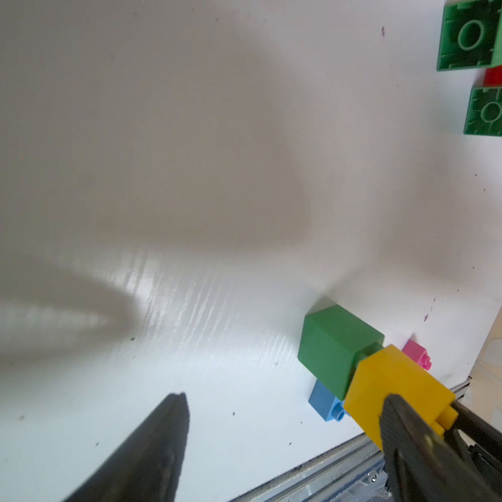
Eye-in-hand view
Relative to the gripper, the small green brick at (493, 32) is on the right.
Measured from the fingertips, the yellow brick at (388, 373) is 72 mm away.
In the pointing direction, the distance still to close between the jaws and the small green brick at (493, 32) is 125 mm.
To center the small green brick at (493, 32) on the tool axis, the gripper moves 114 mm right and 119 mm up.
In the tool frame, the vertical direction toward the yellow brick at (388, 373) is down.
